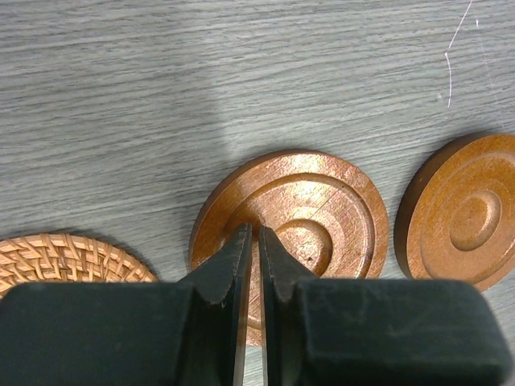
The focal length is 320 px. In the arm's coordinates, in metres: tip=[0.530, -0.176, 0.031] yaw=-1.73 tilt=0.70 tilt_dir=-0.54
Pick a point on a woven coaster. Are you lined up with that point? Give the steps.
Woven coaster: pixel (38, 257)
Spot straight below the gripper: (246, 223)
Gap right in the image ≈ -0.091 m
Gap up in the image ≈ -0.007 m
Image right, in the arm's axes = (cos(yaw), sin(yaw)) = (cos(-1.73), sin(-1.73)) = (-0.159, -0.987)
Image up, in the arm's axes = (-sin(yaw), cos(yaw)) = (0.987, -0.159)
Move = gap right · image right + gap up · image up = -0.091 · (-0.159, -0.987) + (-0.007) · (0.987, -0.159) = (0.008, 0.091) m
Target = tip + move = (0.530, -0.176) + (0.008, 0.091) = (0.538, -0.085) m
Distance to move = √(0.008² + 0.091²) = 0.091 m
Lined up (within 0.02 m)? 0.091 ≥ 0.02, so no
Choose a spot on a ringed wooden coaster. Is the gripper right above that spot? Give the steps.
Ringed wooden coaster: pixel (320, 204)
Spot straight below the gripper: (246, 223)
Gap right in the image ≈ 0.036 m
Gap up in the image ≈ 0.009 m
Image right, in the arm's axes = (cos(yaw), sin(yaw)) = (cos(-1.73), sin(-1.73)) = (-0.159, -0.987)
Image up, in the arm's axes = (-sin(yaw), cos(yaw)) = (0.987, -0.159)
Move = gap right · image right + gap up · image up = 0.036 · (-0.159, -0.987) + 0.009 · (0.987, -0.159) = (0.003, -0.037) m
Target = tip + move = (0.530, -0.176) + (0.003, -0.037) = (0.533, -0.213) m
Distance to move = √(0.003² + (-0.037)²) = 0.037 m
Lined up (within 0.02 m)? 0.037 ≥ 0.02, so no
